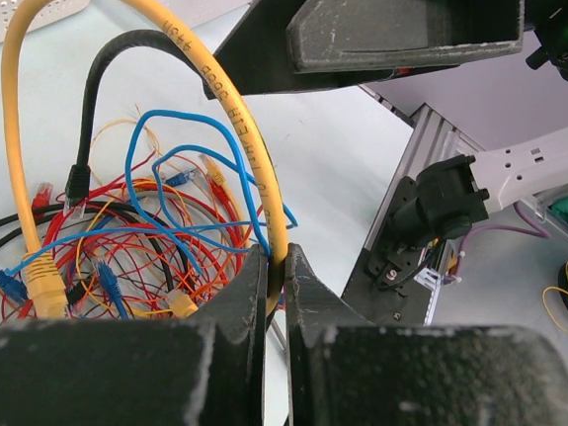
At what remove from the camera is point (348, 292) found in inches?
19.34

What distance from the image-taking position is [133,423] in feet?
0.097

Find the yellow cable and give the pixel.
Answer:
(221, 86)

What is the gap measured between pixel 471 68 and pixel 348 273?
1.446 ft

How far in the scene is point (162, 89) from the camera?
0.519 m

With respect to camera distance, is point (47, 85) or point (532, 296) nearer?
point (47, 85)

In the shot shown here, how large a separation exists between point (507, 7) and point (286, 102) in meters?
0.493

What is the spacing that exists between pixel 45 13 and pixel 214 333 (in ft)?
1.874

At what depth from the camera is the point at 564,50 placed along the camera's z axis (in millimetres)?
222

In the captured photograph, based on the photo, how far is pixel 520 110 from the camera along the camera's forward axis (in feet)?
2.225

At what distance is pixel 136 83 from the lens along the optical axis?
507 millimetres

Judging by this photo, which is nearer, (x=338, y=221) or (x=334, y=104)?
(x=338, y=221)

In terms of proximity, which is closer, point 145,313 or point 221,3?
point 145,313

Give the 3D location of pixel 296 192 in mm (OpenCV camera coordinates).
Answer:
(18, -29, 532)

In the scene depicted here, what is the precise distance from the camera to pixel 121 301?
37.2 centimetres

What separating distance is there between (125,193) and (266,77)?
0.299 metres

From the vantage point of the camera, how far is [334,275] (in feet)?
1.632

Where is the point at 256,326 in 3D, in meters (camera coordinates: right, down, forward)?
(-0.005, 0.022, 0.076)
